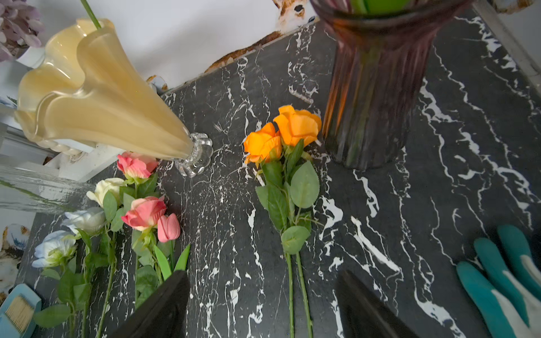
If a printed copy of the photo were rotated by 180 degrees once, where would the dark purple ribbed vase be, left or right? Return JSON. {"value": "left"}
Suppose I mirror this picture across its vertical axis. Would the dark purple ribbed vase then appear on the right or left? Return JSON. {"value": "left"}
